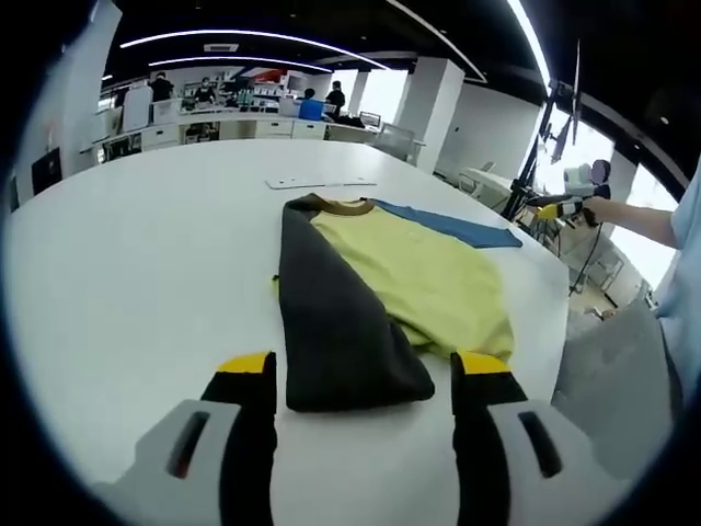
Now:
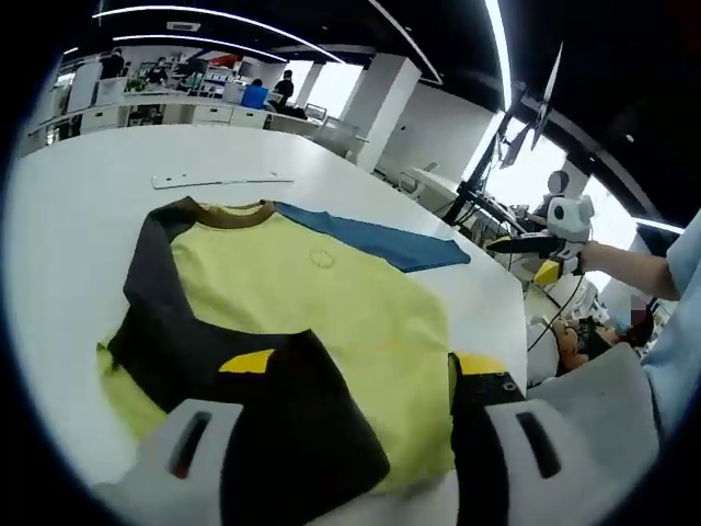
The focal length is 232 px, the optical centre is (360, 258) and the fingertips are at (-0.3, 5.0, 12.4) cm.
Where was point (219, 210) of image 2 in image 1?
[337, 203]
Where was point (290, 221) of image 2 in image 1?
[386, 212]
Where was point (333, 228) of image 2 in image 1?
[417, 217]
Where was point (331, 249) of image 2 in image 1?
[419, 230]
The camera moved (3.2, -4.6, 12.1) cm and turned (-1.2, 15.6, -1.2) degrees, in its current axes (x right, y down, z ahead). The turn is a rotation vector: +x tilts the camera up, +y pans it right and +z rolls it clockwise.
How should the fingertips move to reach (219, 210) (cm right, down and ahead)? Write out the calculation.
Same point in image 1: (337, 203)
Lens distortion: too large to triangulate
Depth ≈ 24.7 cm
Right of the camera ≈ -17.7 cm
Down from the camera ≈ -5.9 cm
From the fingertips = (right, down, depth) - fingertips = (-17.7, -5.9, 24.7) - (-0.3, 5.0, 12.4) = (-17.4, -10.9, 12.3) cm
Between the fingers? no
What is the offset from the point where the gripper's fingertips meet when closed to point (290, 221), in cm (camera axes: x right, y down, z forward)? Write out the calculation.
Same point in image 1: (386, 212)
Lens distortion: too large to triangulate
Depth ≈ 31.5 cm
Right of the camera ≈ -9.9 cm
Down from the camera ≈ -5.1 cm
From the fingertips = (right, down, depth) - fingertips = (-9.9, -5.1, 31.5) - (-0.3, 5.0, 12.4) = (-9.6, -10.1, 19.1) cm
Between the fingers? no
